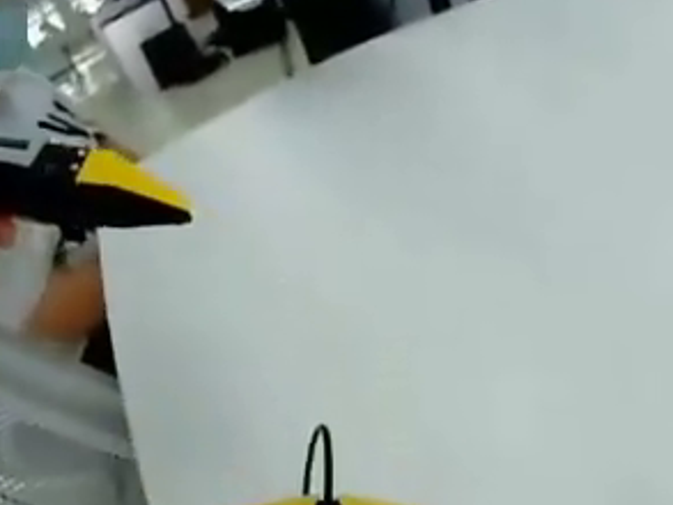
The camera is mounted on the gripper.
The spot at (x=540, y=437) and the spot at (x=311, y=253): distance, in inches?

About 6.5 in.

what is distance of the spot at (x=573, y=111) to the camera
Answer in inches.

About 12.3 in.

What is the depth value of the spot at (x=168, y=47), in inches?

About 126.0 in.

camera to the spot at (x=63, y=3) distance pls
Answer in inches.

About 156.2 in.

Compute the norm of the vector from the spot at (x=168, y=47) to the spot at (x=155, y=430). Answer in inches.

About 140.8 in.

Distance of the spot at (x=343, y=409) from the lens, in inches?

About 7.7 in.

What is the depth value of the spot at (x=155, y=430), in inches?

About 8.5 in.

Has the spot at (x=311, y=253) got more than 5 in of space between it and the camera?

Yes.

